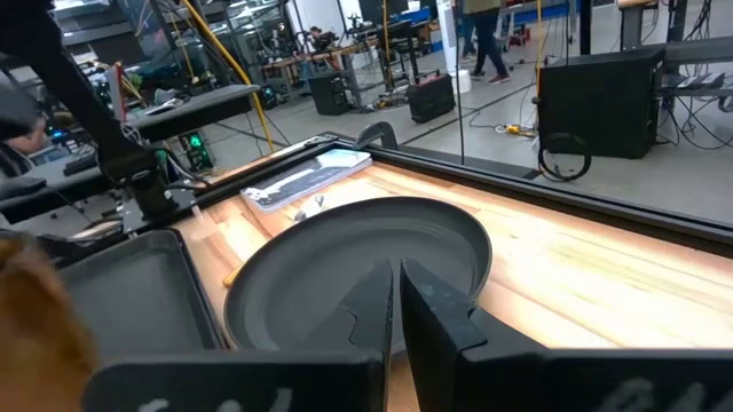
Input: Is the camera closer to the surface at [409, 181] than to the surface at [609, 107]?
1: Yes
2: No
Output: 1
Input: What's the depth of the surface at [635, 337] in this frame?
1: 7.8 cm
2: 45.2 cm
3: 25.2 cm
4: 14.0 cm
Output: 3
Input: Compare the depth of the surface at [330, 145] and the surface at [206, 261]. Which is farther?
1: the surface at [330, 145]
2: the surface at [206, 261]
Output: 1
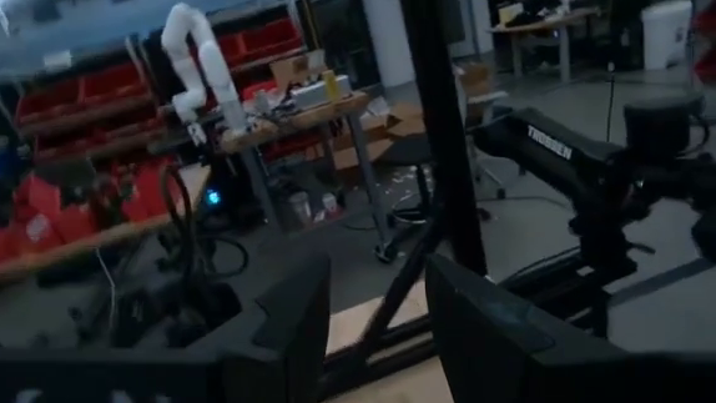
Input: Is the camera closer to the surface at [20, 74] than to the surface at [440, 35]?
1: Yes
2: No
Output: 2
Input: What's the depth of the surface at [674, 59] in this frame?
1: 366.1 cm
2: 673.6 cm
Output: 1
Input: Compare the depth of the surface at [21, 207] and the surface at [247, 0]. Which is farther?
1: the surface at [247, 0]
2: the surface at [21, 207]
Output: 1
